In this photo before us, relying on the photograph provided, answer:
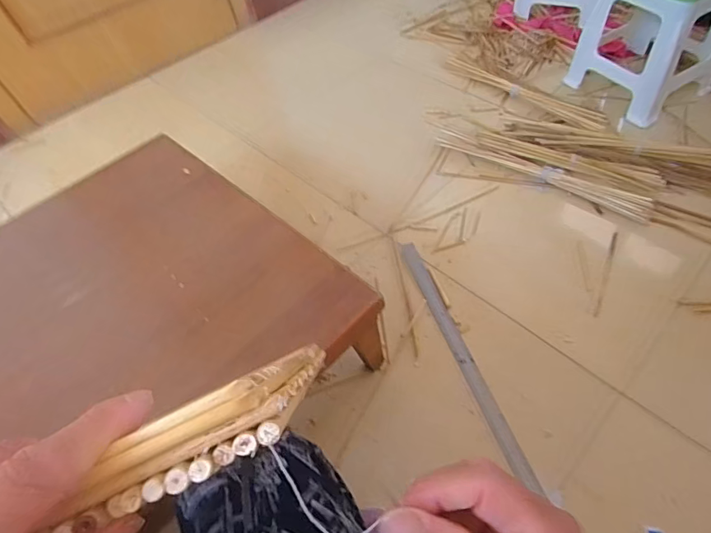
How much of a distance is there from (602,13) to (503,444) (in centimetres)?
117.3

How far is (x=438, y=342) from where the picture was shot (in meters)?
0.890

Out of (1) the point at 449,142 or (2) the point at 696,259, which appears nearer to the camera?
(2) the point at 696,259

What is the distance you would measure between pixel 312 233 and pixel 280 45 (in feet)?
3.173

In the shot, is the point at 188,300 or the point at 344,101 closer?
the point at 188,300

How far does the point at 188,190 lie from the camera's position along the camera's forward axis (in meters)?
0.896

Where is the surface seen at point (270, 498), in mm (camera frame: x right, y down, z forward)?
(-66, 185, 365)

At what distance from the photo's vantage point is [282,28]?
5.953ft

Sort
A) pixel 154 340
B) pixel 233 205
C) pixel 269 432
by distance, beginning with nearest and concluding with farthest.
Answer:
1. pixel 269 432
2. pixel 154 340
3. pixel 233 205

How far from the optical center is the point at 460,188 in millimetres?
1154

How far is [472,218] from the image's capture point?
1097 mm

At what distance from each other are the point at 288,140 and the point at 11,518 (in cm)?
132.7

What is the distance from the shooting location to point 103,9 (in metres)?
1.585

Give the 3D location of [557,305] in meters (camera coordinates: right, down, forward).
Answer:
(0.429, 0.083, 0.910)

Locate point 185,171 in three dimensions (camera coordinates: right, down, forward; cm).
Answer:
(-33.3, -18.9, 92.9)

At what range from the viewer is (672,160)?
104.8cm

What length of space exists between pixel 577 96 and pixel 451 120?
401mm

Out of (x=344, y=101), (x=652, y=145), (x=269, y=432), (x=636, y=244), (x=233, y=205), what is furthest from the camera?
(x=344, y=101)

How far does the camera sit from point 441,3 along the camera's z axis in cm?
183.2

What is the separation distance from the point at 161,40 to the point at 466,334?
1.572m

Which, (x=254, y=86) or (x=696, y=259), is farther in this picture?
(x=254, y=86)

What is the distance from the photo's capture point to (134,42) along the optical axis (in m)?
1.677

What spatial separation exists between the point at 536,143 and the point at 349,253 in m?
0.609
